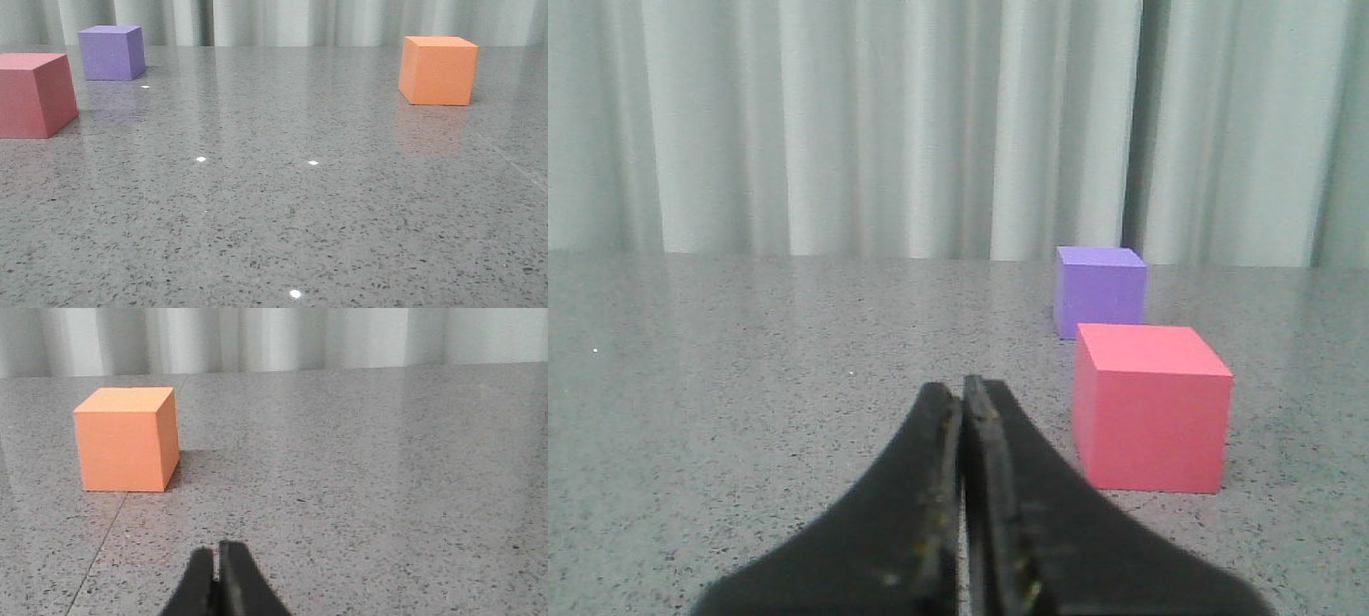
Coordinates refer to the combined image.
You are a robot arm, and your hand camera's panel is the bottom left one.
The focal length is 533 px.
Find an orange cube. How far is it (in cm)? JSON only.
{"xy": [128, 438], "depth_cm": 37.7}
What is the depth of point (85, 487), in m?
0.395
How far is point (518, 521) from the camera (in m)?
0.328
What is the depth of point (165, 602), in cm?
27.1
